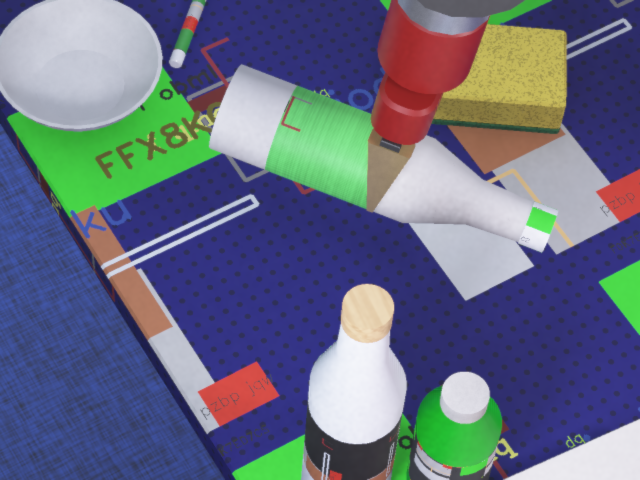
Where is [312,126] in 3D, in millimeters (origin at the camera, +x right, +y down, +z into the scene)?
(-5, -74, 1330)

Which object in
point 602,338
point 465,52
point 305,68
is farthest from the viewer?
point 305,68

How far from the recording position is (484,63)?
60.02 inches

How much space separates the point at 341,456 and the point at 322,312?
7.31 inches

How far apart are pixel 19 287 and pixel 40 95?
2.820 feet

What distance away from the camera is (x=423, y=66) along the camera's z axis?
1.21 meters

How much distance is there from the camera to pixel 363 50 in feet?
5.16

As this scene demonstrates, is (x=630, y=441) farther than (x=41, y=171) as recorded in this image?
No

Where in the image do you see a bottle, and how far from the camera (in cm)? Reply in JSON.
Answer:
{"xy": [356, 395], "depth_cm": 122.8}

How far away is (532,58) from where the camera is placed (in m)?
1.53

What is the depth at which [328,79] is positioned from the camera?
155.6cm

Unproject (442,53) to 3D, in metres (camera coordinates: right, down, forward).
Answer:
(0.072, -0.110, 1.201)

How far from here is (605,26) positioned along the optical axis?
62.85 inches

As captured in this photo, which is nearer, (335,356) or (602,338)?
(335,356)

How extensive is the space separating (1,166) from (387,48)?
129.8 centimetres

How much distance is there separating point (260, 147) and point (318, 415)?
0.19 m

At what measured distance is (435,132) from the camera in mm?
1534

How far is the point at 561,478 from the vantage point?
1.34m
